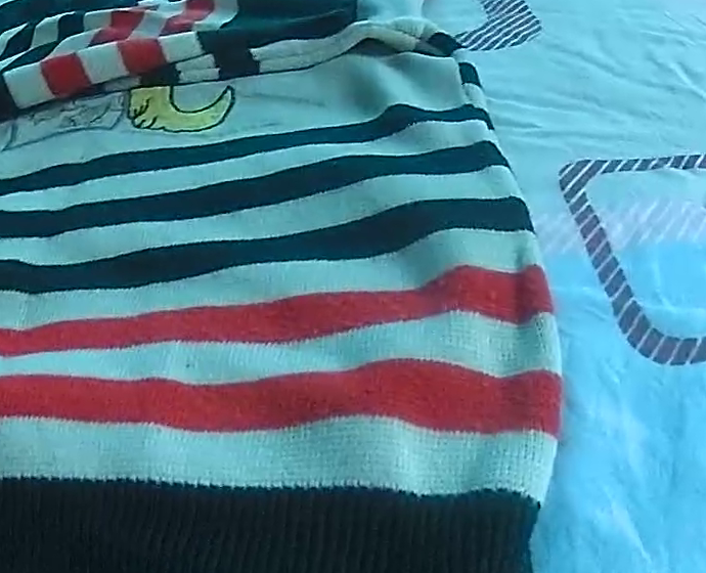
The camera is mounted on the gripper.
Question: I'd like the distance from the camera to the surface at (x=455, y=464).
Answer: approximately 17.7cm

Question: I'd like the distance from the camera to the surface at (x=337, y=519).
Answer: approximately 16.3cm

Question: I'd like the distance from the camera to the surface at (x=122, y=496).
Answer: approximately 17.4cm

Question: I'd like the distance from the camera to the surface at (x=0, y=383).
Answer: approximately 20.6cm

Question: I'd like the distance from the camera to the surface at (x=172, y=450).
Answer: approximately 18.6cm

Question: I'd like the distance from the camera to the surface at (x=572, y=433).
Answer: approximately 18.6cm

